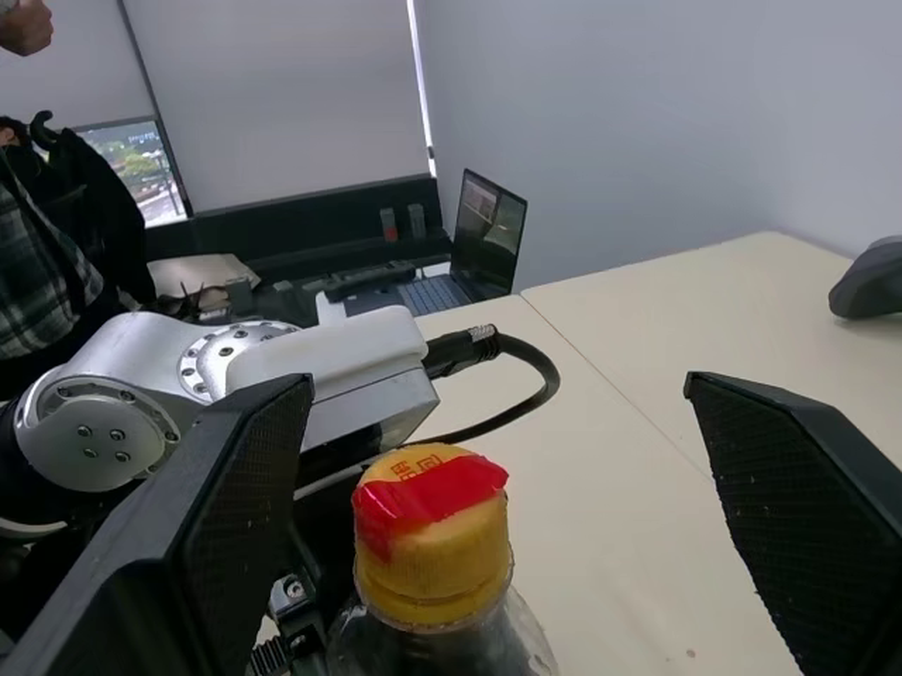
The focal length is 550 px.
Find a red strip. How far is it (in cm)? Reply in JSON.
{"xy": [389, 507], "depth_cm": 9.3}
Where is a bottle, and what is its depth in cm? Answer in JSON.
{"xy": [437, 609], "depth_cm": 9.3}
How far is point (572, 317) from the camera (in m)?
0.617
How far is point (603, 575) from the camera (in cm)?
32.7
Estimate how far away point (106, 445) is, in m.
0.209
